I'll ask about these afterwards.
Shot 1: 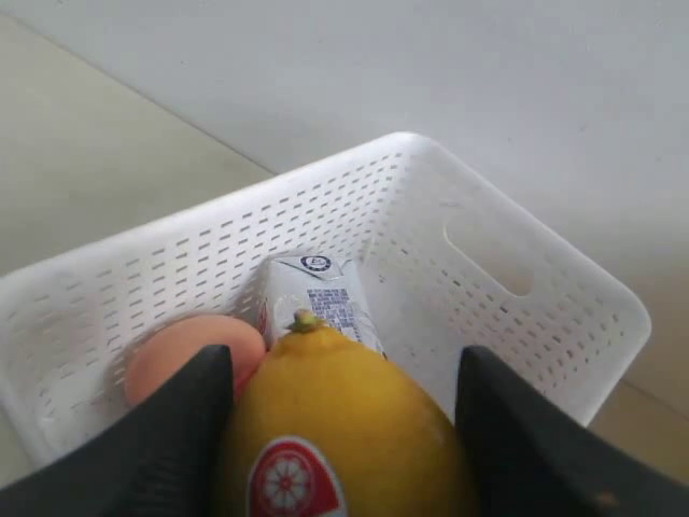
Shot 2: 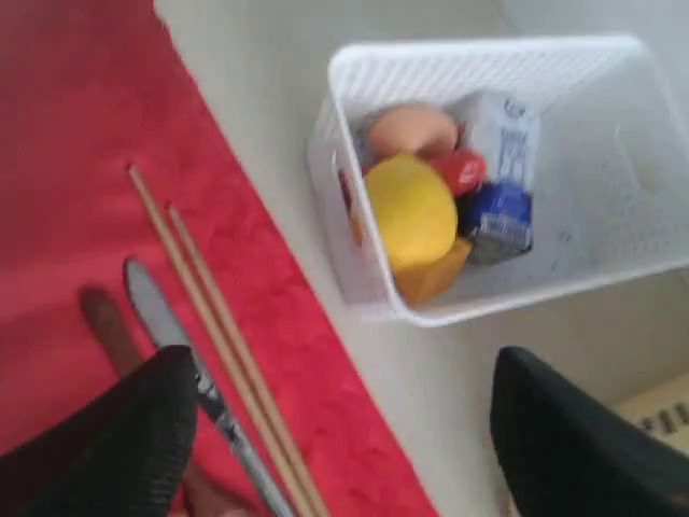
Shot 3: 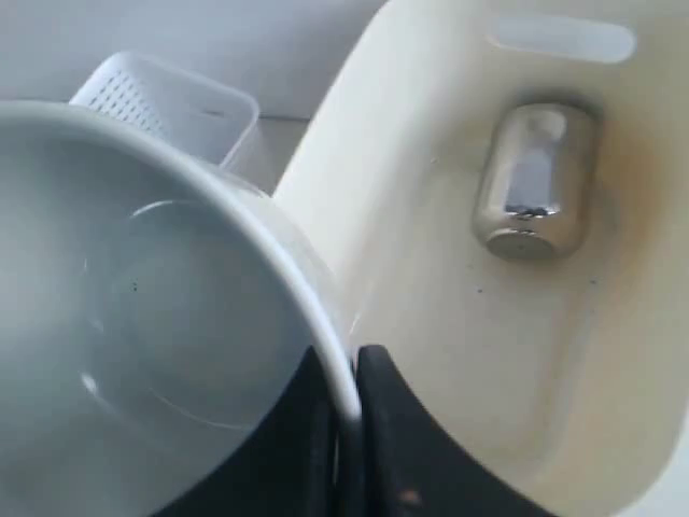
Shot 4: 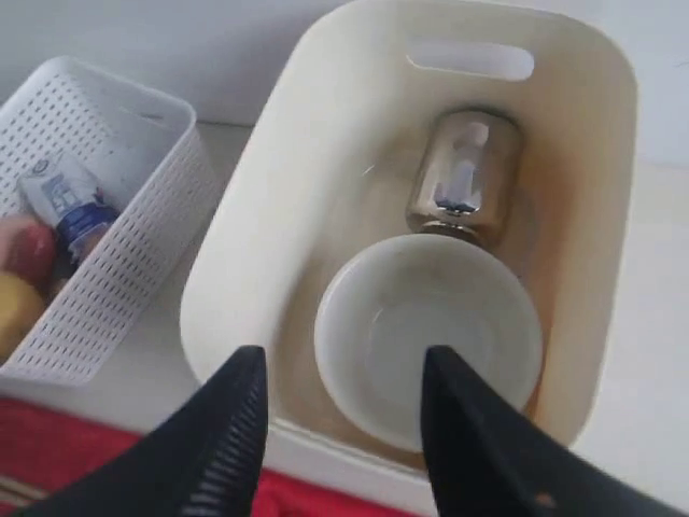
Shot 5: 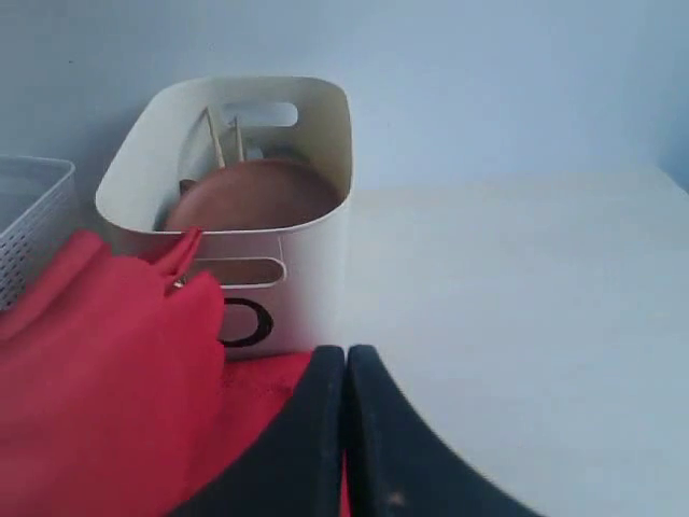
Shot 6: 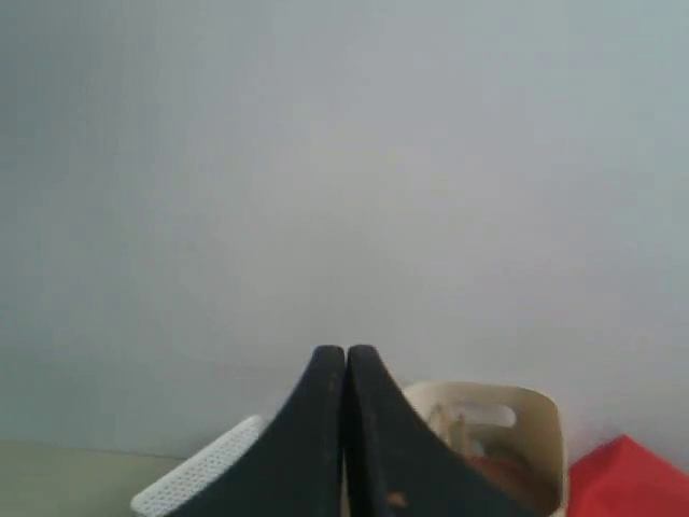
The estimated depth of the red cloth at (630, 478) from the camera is 54.5 cm.
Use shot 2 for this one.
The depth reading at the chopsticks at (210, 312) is 28.7 cm.
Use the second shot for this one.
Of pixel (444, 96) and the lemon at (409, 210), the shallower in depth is the lemon at (409, 210).
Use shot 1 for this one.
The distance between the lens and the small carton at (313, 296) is 23.3 cm.
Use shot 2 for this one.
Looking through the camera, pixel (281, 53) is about 34.9 cm away.
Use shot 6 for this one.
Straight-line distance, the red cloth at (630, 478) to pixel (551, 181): 31.4 cm.
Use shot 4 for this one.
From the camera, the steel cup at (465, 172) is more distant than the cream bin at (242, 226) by 7.0 cm.
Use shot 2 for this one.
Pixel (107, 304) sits 27.3 cm from the camera.
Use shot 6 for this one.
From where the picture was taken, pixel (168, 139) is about 69.4 cm away.
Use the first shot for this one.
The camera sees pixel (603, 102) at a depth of 24.4 cm.
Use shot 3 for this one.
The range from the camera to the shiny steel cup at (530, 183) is 31.3 cm.
